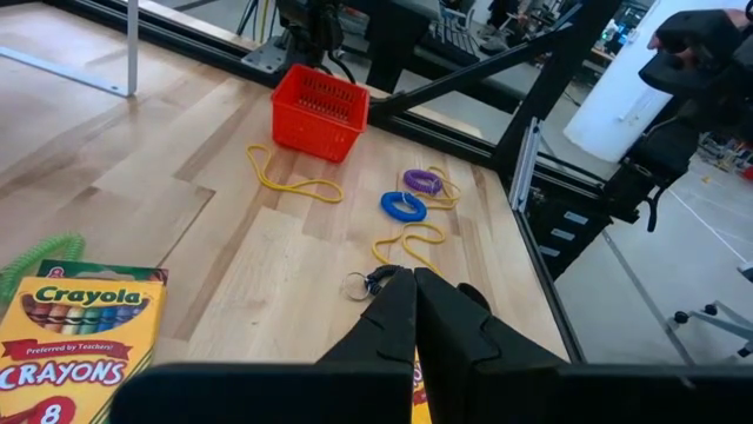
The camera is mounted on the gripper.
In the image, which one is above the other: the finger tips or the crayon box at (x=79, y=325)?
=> The finger tips.
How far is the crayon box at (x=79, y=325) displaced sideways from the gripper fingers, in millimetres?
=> Left: 178mm.
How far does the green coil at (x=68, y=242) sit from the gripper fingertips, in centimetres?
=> 27.0cm.
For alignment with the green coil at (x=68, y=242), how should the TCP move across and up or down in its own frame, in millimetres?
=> Left: 225mm, down: 50mm.
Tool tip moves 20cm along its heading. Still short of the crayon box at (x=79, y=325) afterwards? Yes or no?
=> No.
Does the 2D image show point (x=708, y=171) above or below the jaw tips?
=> Above.
